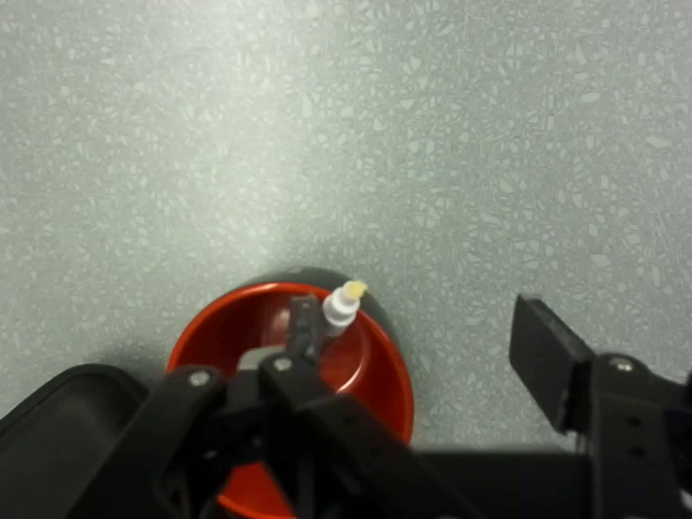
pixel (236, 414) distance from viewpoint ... 0.112 m
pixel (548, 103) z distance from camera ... 0.245 m
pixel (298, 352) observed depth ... 0.128 m
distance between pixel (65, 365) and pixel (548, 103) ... 0.276 m
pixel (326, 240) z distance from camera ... 0.260 m
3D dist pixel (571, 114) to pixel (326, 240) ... 0.125 m
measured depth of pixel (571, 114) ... 0.245 m
